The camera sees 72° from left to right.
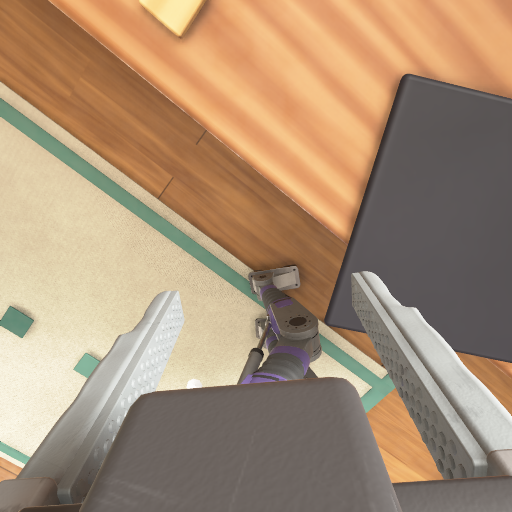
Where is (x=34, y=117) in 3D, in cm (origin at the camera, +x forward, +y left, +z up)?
(109.3, 68.8, 43.0)

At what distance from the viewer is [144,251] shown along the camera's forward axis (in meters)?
1.229

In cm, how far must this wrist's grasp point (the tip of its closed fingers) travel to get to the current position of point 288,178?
26.2

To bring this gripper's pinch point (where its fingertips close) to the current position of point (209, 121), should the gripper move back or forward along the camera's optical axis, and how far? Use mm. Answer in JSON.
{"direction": "forward", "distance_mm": 219}

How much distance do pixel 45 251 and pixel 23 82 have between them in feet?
1.771

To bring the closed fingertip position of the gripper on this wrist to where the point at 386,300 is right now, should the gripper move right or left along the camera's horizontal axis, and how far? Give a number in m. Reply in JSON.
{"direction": "right", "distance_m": 0.044}

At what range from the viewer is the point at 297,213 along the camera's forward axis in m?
1.187

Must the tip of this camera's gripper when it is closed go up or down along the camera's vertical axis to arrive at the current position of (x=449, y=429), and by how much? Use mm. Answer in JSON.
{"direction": "down", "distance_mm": 18}

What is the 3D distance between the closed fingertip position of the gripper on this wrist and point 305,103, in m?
0.283

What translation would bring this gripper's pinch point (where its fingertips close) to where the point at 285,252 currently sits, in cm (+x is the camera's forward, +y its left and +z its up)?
(106.6, -9.9, 3.2)

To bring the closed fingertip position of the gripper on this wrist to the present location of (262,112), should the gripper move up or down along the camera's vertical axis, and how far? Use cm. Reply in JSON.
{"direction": "up", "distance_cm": 17.5}

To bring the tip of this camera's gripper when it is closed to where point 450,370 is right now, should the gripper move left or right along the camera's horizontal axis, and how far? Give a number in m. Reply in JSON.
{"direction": "right", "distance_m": 0.047}

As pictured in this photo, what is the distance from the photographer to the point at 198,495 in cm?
3.4

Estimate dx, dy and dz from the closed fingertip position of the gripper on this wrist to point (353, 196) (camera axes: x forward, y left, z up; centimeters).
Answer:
(24.2, -10.9, 8.9)

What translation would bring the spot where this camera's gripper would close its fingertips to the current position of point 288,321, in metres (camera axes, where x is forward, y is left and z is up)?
(0.707, -0.076, -0.143)

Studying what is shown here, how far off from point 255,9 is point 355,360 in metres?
1.252

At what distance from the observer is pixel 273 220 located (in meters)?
1.196

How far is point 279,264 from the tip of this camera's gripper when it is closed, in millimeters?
1084

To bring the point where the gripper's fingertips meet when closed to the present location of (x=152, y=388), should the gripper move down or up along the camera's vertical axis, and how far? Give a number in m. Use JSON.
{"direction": "down", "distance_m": 0.026}

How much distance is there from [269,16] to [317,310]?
1.072 m
